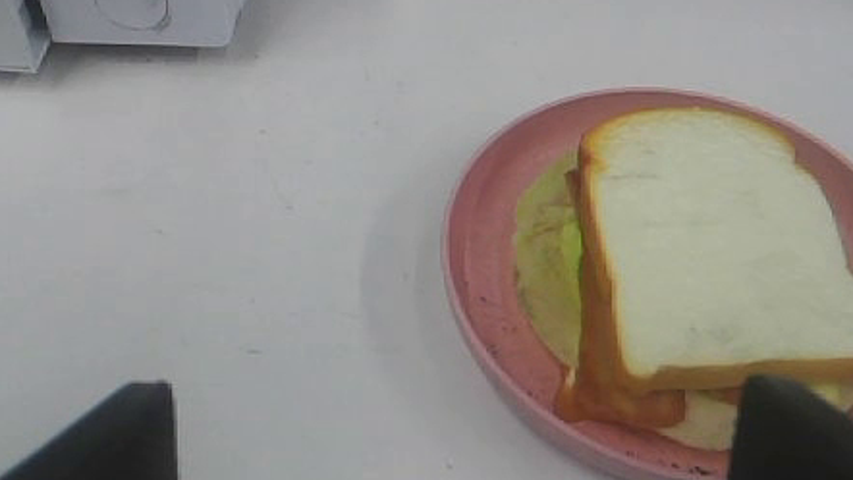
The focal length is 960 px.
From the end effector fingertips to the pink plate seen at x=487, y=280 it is 30.4 cm.
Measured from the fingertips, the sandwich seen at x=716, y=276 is 27.8 cm away.
